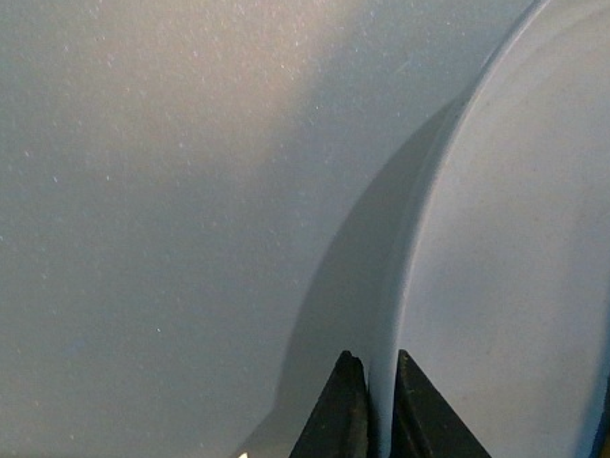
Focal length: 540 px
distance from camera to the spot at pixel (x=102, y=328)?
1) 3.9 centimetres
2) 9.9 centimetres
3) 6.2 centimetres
2) 9.9 centimetres
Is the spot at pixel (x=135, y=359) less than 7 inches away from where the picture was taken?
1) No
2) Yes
2) Yes
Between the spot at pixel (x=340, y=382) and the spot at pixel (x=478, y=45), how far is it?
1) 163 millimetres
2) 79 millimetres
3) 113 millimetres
2) 79 millimetres
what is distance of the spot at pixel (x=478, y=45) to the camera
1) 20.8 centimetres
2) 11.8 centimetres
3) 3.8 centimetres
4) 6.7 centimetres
2) 11.8 centimetres
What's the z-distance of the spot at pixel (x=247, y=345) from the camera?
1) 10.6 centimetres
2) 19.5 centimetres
1) 10.6 centimetres
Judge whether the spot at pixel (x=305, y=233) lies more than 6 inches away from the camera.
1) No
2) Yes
1) No
